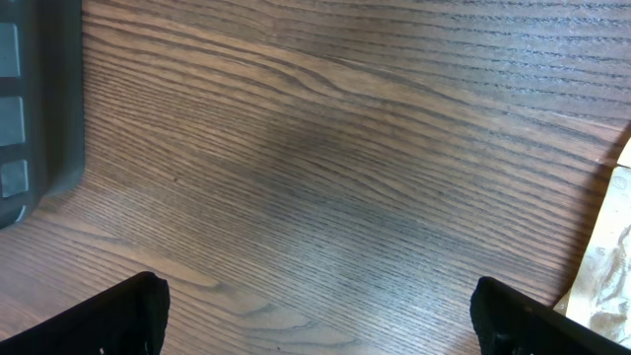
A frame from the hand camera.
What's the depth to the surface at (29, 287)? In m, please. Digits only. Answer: 0.303
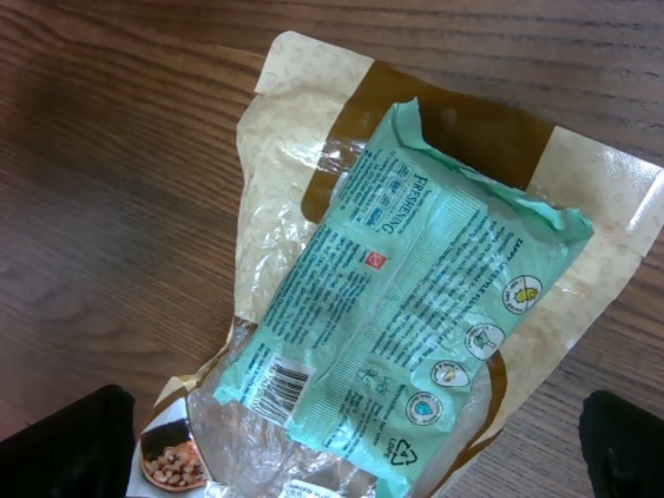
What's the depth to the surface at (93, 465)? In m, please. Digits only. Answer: 0.082
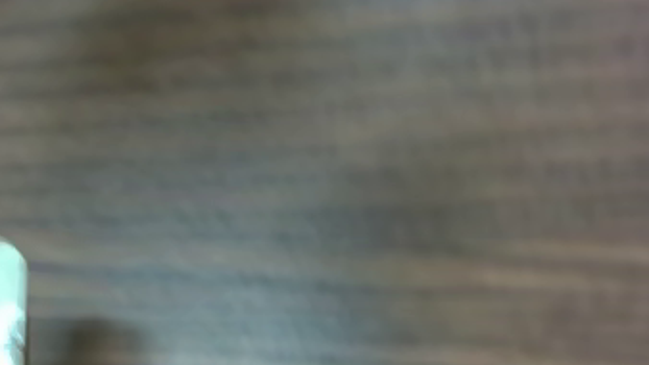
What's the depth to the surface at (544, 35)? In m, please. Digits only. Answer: 0.136
